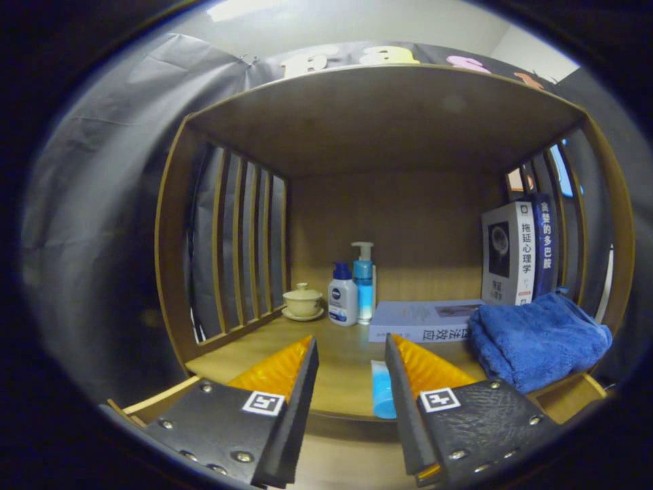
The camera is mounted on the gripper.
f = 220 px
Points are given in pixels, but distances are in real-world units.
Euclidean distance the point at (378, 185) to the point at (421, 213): 12.8 cm
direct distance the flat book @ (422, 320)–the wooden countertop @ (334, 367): 17.5 cm
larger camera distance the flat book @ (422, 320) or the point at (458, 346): the flat book @ (422, 320)
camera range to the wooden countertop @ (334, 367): 25.1 cm
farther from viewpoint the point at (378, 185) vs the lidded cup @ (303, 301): the point at (378, 185)
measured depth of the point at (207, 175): 69.7 cm
